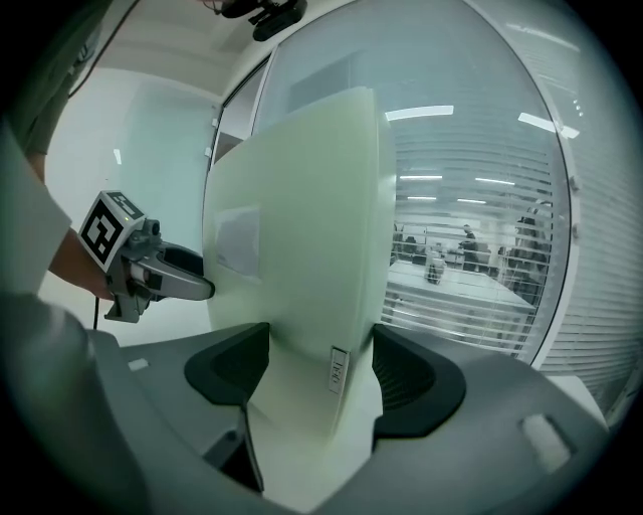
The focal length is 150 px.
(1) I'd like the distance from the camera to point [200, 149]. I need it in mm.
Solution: 1029 mm
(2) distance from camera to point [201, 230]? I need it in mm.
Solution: 1217 mm
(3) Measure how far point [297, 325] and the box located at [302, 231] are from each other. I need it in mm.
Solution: 54 mm
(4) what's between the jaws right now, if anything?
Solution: a pale green folder or file box
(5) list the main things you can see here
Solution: pale green folder, grippers, marker cube, glass wall, blinds
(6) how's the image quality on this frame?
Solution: fisheye, bright, a bit soft and hazy
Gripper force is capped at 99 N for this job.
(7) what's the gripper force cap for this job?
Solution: The gripper force is capped at 99 N.
